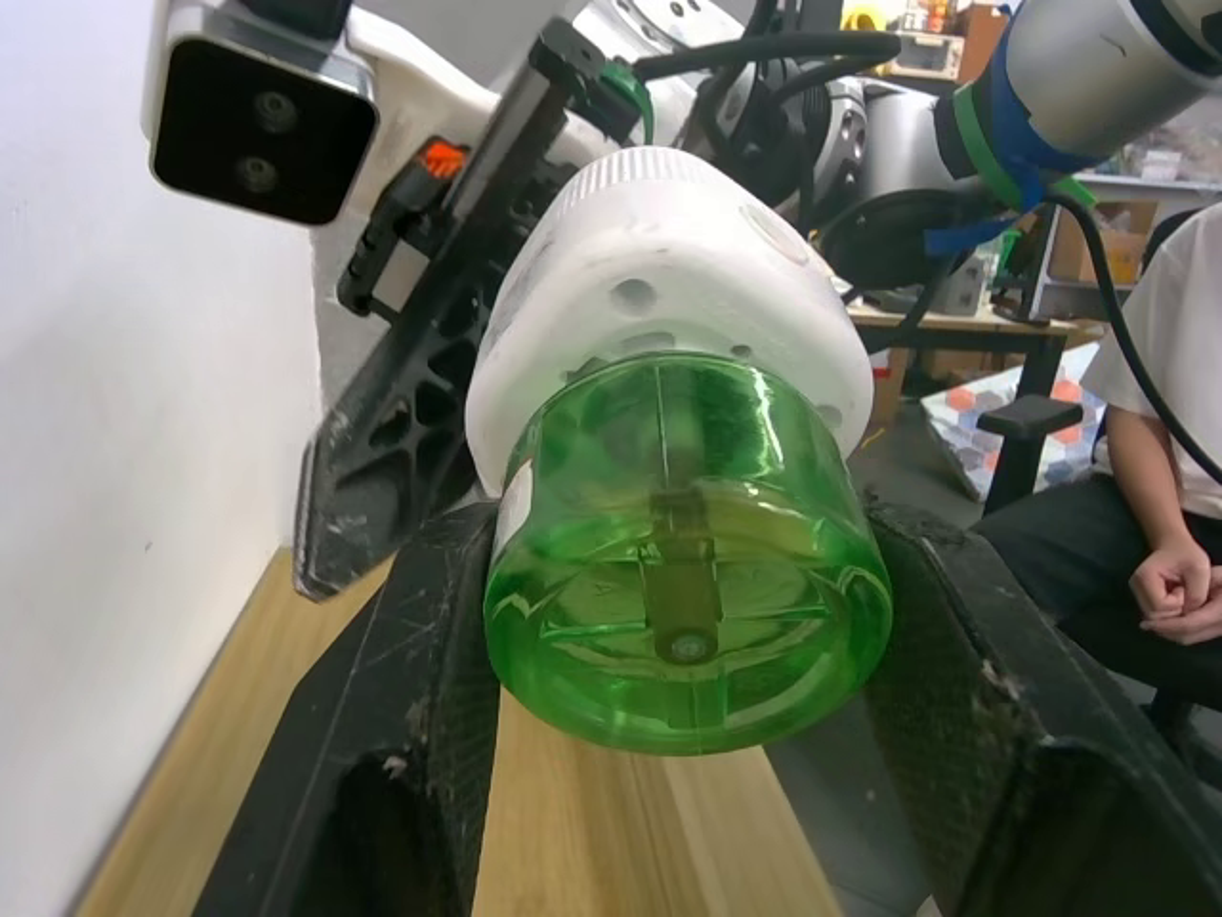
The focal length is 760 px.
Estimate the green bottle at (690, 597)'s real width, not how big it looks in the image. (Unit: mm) 37 millimetres
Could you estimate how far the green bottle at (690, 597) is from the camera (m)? 0.074 metres
